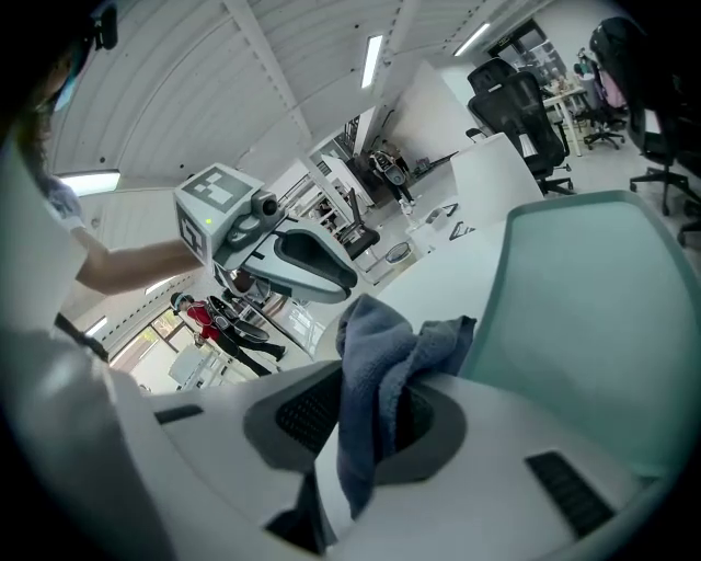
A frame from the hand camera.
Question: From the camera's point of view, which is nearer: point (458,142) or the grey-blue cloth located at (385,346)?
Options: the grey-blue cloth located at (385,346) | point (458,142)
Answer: the grey-blue cloth located at (385,346)

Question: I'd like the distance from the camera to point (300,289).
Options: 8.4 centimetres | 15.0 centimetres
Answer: 15.0 centimetres

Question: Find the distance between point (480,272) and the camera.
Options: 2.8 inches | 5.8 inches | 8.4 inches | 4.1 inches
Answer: 8.4 inches

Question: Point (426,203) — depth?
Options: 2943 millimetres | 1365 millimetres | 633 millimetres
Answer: 2943 millimetres

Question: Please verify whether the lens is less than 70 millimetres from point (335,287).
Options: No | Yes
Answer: No

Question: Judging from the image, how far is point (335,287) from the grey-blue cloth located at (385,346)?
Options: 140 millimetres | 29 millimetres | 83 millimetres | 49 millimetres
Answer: 83 millimetres

